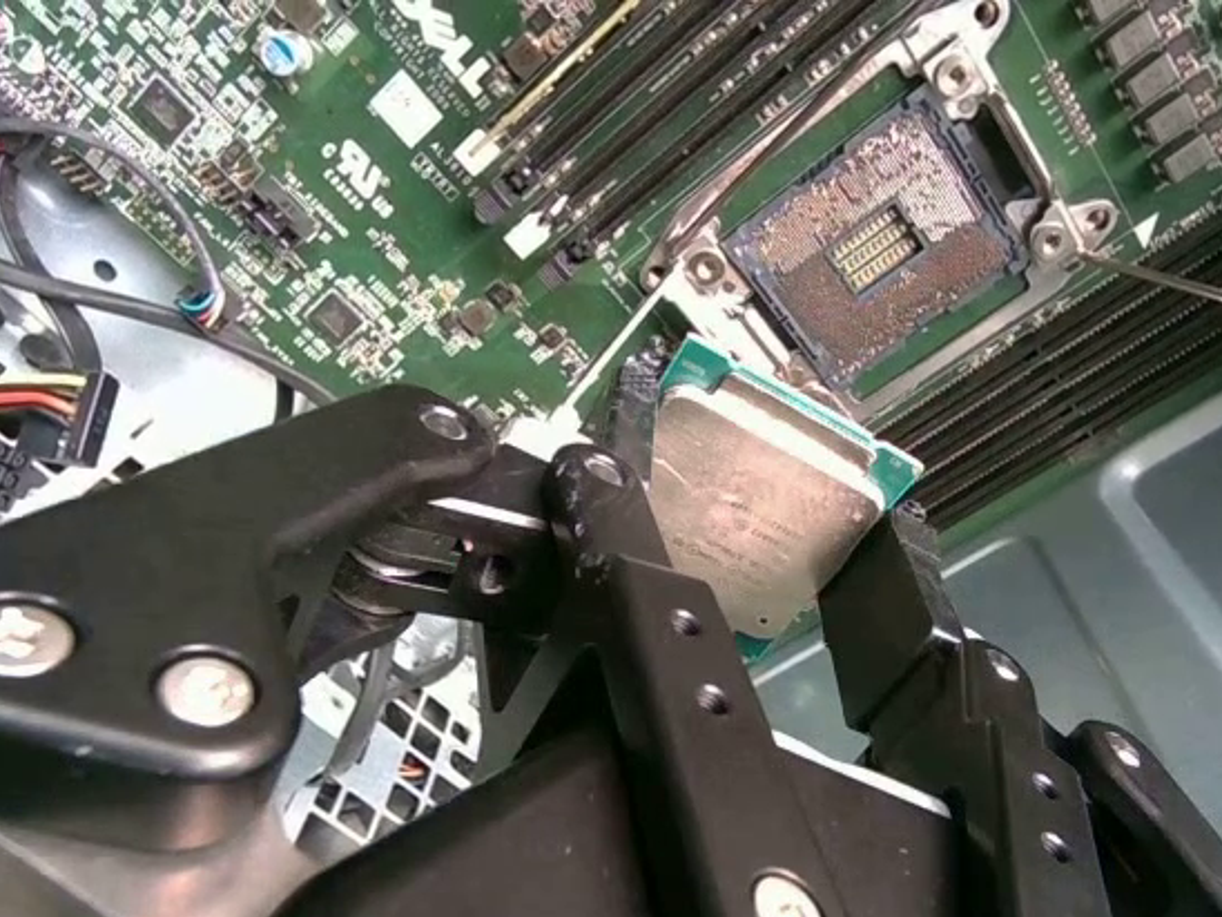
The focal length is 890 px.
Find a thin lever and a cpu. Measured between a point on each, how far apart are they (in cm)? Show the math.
Thin lever: at (1216, 291), depth ≈ 18.3 cm
Cpu: at (754, 514), depth ≈ 14.8 cm
Difference in the image plane ≈ 11.0 cm
Depth difference = 18.3 − 14.8 = 3.5 cm
Straight-line distance = √(difference in the image plane² + depth difference²) = √(11.0² + 3.5²) = 11.5 cm
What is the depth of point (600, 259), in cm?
22.2
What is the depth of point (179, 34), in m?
0.20
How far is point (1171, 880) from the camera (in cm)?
9.1
